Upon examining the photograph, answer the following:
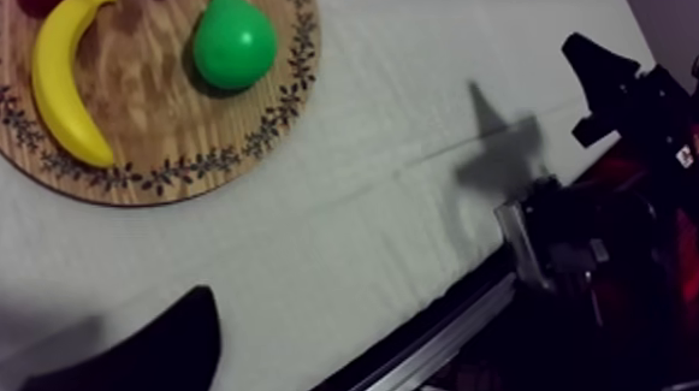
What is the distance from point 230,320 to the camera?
35.2cm

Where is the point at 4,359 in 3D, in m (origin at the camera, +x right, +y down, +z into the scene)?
(-0.256, 0.119, 0.257)

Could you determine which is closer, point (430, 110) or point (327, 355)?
point (327, 355)

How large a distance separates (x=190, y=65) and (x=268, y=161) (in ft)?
0.353

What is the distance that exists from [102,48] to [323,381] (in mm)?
338

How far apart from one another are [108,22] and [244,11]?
122 millimetres

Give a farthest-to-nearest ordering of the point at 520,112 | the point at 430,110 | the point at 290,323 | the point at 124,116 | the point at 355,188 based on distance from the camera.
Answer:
1. the point at 520,112
2. the point at 430,110
3. the point at 355,188
4. the point at 290,323
5. the point at 124,116

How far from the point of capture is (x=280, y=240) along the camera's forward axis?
0.385 meters

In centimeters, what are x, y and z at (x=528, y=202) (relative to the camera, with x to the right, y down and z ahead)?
(20.4, 0.8, 50.4)

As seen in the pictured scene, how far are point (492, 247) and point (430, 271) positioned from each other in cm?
9.6

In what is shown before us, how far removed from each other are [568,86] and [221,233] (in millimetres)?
562

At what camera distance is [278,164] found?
1.299ft

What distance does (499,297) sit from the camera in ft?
1.603

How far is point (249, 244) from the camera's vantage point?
371 mm

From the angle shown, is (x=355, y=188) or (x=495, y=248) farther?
(x=495, y=248)

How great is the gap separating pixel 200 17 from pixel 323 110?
143 mm

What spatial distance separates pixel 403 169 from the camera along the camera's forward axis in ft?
1.509

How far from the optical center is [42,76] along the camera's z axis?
26.7 centimetres

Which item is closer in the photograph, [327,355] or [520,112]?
[327,355]

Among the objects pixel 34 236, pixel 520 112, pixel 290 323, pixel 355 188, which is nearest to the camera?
pixel 34 236

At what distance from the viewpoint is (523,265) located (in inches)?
20.08

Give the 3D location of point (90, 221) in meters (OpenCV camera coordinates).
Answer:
(-0.195, 0.019, 0.312)

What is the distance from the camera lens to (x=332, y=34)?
1.469 ft
